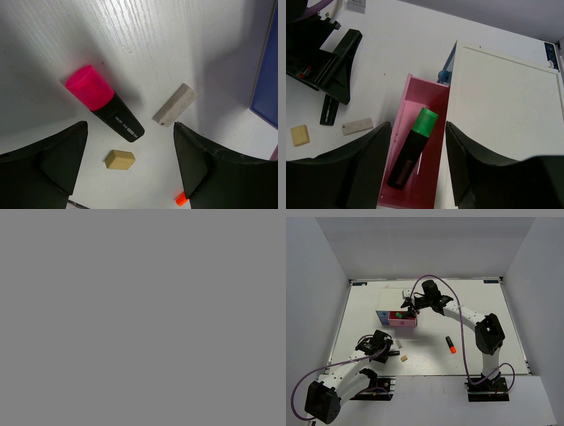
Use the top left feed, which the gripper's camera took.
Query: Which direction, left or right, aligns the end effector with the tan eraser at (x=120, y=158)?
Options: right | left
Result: left
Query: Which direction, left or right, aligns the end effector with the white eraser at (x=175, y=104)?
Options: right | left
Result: right
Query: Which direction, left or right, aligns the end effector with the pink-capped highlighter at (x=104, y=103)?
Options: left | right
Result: left
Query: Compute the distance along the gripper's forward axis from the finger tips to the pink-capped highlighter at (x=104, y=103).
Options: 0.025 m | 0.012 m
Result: 0.012 m
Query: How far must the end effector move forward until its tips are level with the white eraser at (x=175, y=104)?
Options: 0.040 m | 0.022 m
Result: 0.040 m
